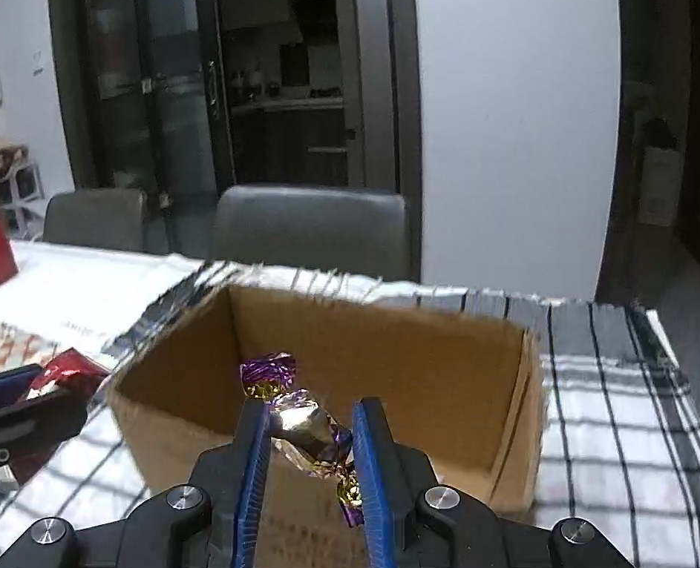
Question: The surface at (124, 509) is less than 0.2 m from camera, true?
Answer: no

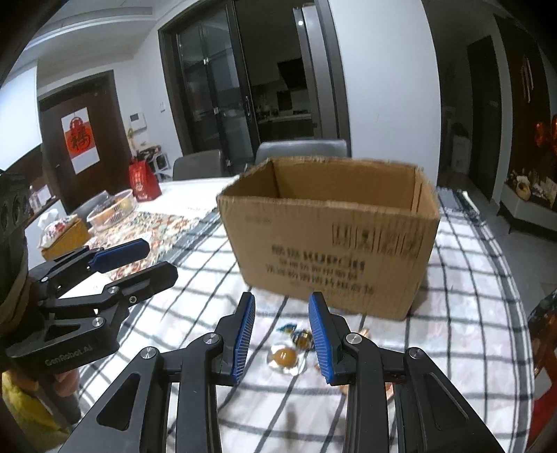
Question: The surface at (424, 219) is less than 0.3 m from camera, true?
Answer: yes

